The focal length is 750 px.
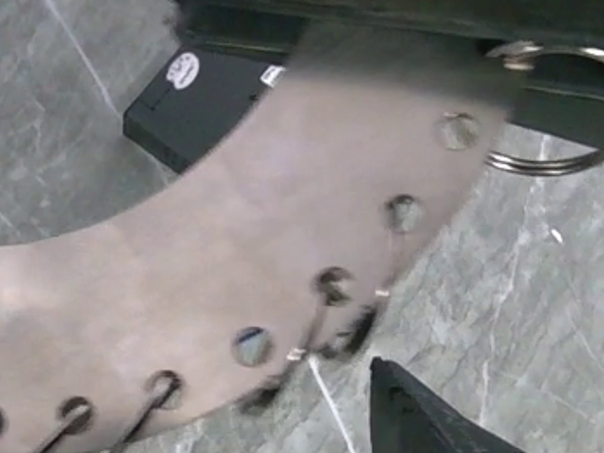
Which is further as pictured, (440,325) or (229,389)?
(440,325)

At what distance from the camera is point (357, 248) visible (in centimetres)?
8.5

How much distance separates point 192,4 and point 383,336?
0.988ft

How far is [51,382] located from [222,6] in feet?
0.164

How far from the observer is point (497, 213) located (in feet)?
1.343

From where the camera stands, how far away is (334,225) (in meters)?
0.086

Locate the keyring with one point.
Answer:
(52, 313)

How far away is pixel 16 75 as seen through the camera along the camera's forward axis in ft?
1.199

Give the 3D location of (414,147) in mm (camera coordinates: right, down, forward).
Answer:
(13, -9, 87)

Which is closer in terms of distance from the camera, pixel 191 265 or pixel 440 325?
pixel 191 265

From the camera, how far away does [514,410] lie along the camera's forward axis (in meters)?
0.384

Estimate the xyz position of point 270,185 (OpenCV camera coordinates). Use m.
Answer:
(-0.004, -0.005, 0.088)

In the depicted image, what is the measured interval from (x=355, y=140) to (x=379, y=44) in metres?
0.012

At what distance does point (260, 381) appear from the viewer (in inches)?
3.30

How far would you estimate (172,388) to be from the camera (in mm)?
87

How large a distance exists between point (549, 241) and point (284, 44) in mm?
348

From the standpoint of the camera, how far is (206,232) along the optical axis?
8.8 cm

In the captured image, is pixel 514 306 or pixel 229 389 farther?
pixel 514 306
